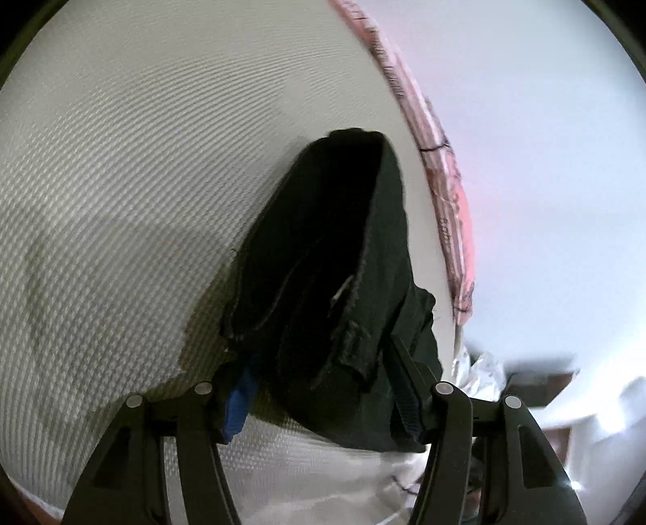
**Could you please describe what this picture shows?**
A crumpled piece of dark clothing lies on a pale, textured surface in front of a robot gripper, with pink striped fabric along the surface's far edge and a white wall beyond.

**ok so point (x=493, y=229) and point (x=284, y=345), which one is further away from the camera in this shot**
For point (x=493, y=229) versus point (x=284, y=345), the deeper object is point (x=493, y=229).

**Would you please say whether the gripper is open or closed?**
It is open.

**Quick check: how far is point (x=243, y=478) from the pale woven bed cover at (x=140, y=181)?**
A straight line from point (x=243, y=478) to the pale woven bed cover at (x=140, y=181) would be 5.9 inches long.

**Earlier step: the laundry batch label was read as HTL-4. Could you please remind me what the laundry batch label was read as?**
The laundry batch label was read as HTL-4.

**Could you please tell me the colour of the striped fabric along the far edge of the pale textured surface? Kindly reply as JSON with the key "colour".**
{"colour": "pink"}

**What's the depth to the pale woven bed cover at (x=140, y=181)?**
Measured from the camera, the pale woven bed cover at (x=140, y=181) is 2.9 inches away.

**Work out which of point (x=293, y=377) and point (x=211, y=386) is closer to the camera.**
When point (x=293, y=377) and point (x=211, y=386) are compared by distance to the camera, the closer is point (x=211, y=386).

